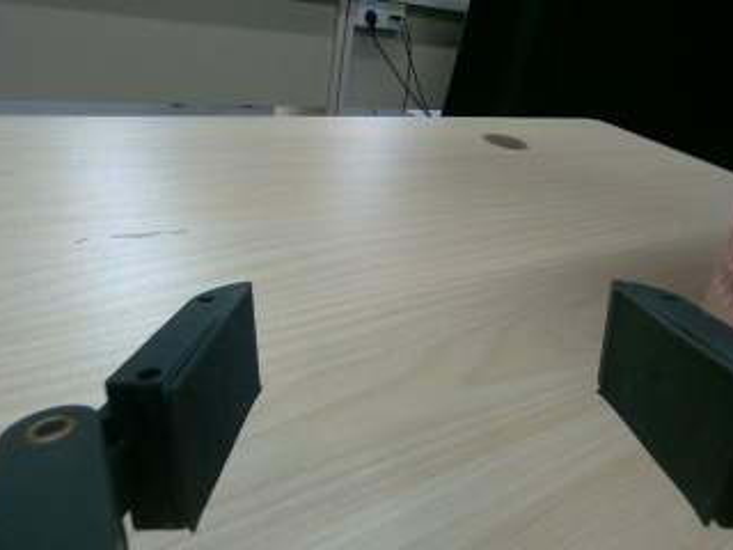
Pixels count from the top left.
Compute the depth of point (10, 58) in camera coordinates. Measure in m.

1.279 m

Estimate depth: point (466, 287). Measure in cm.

27.5 cm

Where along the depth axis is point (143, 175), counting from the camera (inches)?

13.2 in

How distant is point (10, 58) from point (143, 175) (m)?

1.294 m

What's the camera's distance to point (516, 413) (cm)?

19.8 cm

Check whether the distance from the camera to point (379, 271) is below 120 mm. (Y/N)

N

